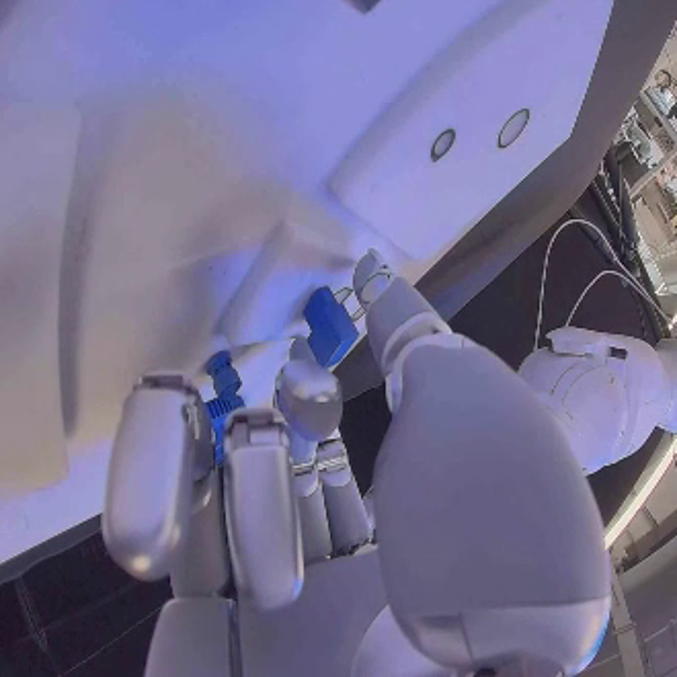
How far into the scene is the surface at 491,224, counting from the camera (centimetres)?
From where the picture was taken, the surface at 491,224 is about 24.2 cm away.

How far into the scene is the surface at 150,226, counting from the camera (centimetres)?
From where the picture was taken, the surface at 150,226 is about 6.4 cm away.

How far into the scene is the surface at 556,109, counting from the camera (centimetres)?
From where the picture was taken, the surface at 556,109 is about 11.2 cm away.

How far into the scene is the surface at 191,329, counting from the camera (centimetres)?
From where the picture was taken, the surface at 191,329 is about 10.7 cm away.

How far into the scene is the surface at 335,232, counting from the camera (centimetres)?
From where the picture was taken, the surface at 335,232 is about 11.8 cm away.

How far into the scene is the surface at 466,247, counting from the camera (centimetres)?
From where the picture was taken, the surface at 466,247 is about 25.5 cm away.

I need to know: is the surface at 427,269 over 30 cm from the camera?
No

